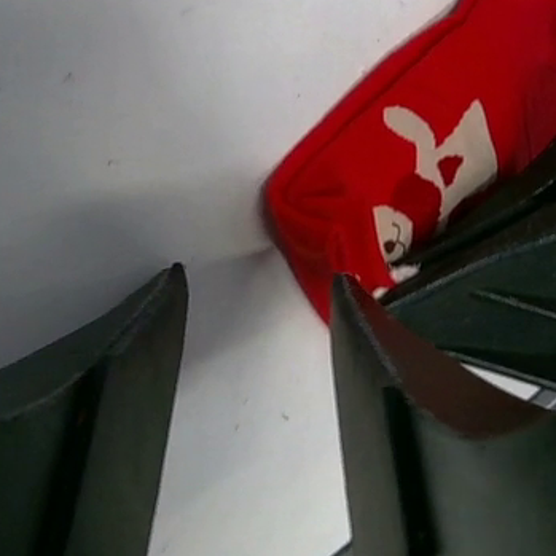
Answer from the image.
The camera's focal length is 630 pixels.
Prompt: Estimate the left/right move needed to align the gripper with the red fabric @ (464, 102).
Response: Right by 64 mm.

Prompt: The red fabric: still ahead of the fingertips after they advance 100 mm in the direction they face? Return a boolean.
Response: False

